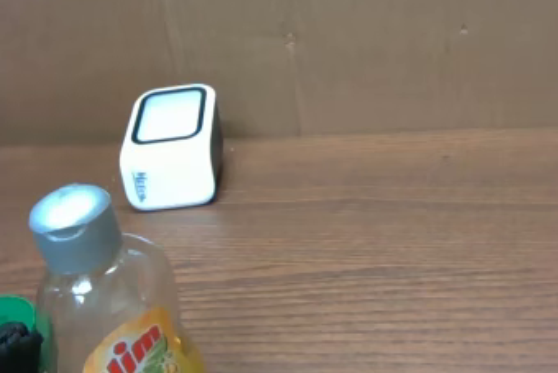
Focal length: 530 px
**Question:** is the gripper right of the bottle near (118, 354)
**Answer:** yes

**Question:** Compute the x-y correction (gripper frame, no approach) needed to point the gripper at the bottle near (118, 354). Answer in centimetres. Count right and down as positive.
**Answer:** [-8.3, 9.5]

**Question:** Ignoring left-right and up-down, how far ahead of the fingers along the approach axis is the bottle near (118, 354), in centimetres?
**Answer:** 9.4

